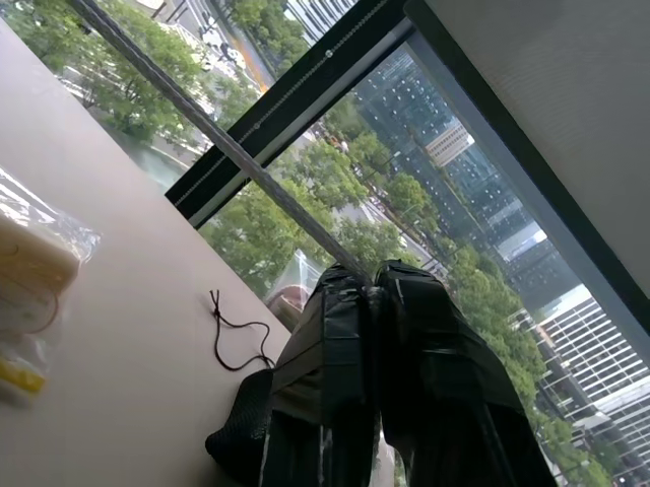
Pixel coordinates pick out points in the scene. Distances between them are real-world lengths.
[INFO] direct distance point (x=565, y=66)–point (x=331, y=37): 43.2cm.
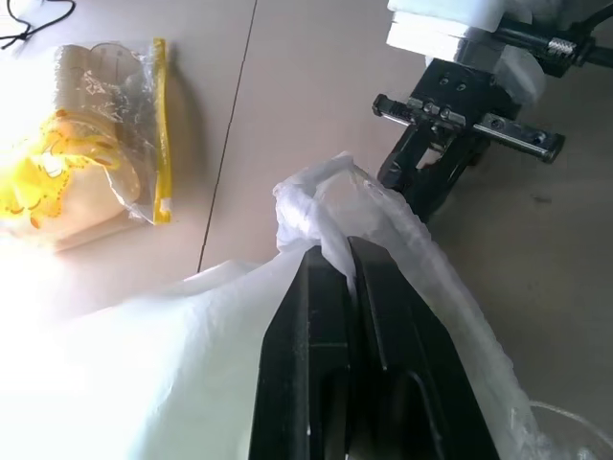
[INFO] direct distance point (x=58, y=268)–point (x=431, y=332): 29.4cm.
